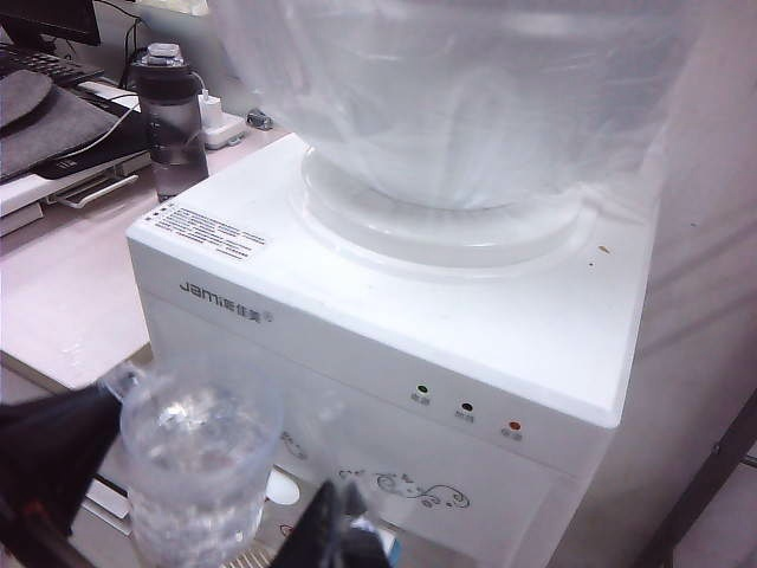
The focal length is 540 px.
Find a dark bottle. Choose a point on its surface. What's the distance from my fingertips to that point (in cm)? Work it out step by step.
Where the fingertips would meet: pixel (335, 491), depth ≈ 9.6 cm
Dark bottle: pixel (170, 111), depth ≈ 65.4 cm
Ahead = object depth - fingertip depth = 65.4 - 9.6 = 55.8 cm
Right of the fingertips ≈ -25.1 cm
Down from the fingertips ≈ -24.3 cm
Distance = √(ahead² + right² + down²) = √(55.8² + (-25.1)² + (-24.3)²) = 65.8 cm
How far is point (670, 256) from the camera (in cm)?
49.1
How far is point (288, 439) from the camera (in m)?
0.35
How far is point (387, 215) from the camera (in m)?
0.33
